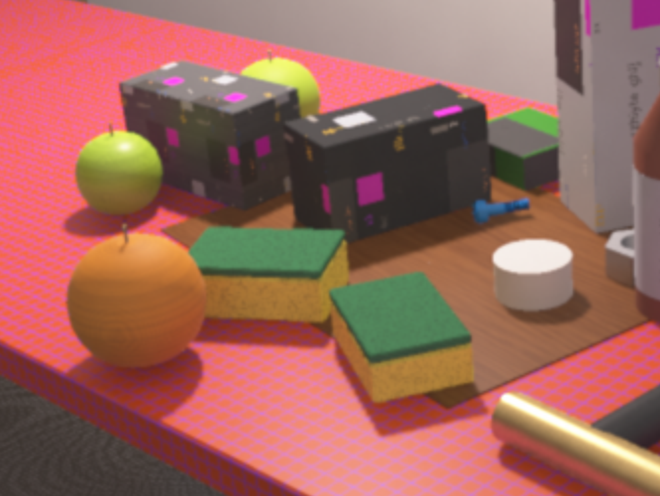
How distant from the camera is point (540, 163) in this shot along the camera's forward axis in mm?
1097

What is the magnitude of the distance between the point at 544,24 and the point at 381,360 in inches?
32.29

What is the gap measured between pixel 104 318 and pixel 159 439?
0.249 feet

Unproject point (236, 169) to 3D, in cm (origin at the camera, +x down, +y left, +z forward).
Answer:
(-5.6, 6.7, 110.4)

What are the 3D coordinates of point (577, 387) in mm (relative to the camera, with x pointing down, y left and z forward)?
(77, -136, 845)

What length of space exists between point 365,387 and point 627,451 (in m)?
0.17

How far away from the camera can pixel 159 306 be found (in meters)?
0.88

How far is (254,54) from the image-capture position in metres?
1.47

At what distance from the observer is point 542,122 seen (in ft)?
3.76

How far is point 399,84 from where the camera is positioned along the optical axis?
4.422ft

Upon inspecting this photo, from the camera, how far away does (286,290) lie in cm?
93.7

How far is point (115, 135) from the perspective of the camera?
1.12 meters

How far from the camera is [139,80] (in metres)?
1.17
